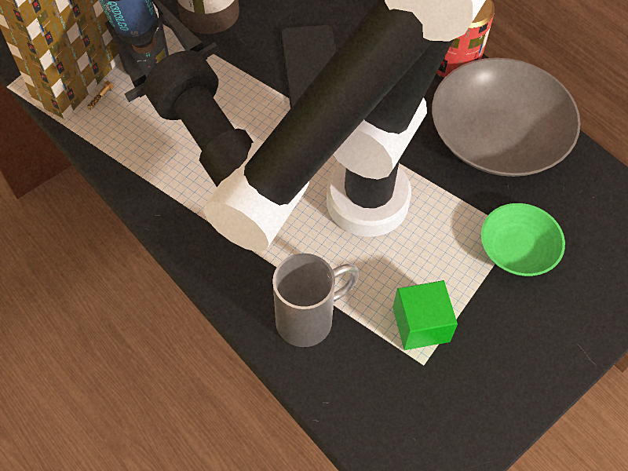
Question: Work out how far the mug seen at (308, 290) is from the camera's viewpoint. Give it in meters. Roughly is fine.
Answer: 0.94 meters

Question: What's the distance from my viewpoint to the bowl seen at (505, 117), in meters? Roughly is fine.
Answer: 1.09 meters

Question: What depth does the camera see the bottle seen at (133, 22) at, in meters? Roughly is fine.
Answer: 0.92 meters

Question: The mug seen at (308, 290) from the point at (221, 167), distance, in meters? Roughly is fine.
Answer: 0.19 meters

